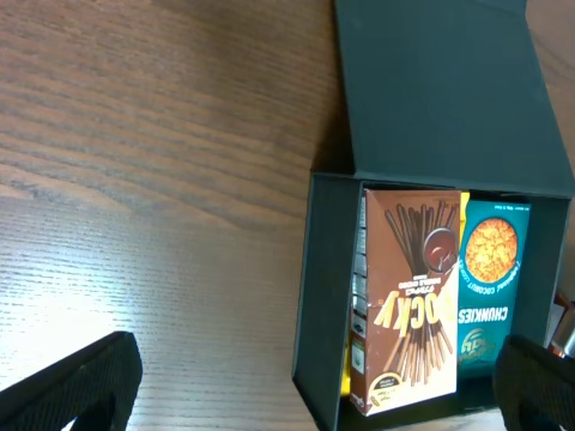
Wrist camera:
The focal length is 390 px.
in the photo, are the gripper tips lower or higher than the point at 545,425 higher
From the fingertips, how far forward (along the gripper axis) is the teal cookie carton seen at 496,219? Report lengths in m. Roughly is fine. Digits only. 0.23
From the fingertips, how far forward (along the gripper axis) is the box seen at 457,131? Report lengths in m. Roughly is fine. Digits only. 0.21
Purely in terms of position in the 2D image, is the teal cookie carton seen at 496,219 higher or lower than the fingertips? higher
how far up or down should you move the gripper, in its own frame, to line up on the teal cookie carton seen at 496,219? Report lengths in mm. 77 down
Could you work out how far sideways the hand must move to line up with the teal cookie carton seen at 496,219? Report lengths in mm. 156 to the right
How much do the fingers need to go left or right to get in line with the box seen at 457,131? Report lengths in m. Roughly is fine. 0.10 to the right
